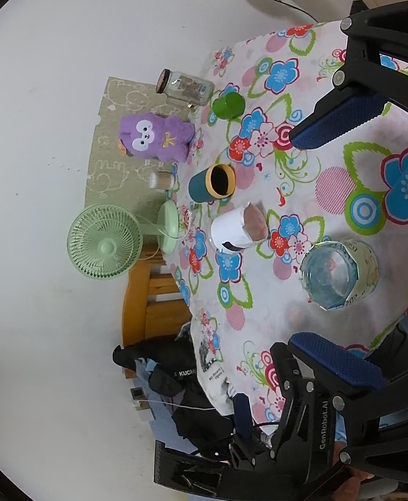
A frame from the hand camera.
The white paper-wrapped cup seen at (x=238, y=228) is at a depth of 12.1 inches.
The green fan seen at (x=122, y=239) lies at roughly 22.6 inches from the camera.
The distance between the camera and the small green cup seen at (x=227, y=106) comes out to 14.3 inches.
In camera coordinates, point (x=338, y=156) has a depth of 8.7 inches.
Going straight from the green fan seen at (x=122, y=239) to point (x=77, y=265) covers 5.9 inches.
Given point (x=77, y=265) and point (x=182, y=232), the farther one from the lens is point (x=182, y=232).
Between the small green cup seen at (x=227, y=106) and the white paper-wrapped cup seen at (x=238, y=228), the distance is 9.9 inches.
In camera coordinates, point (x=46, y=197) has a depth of 23.4 inches.
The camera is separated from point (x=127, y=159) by 25.6 inches.
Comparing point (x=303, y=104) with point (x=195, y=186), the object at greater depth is point (x=195, y=186).
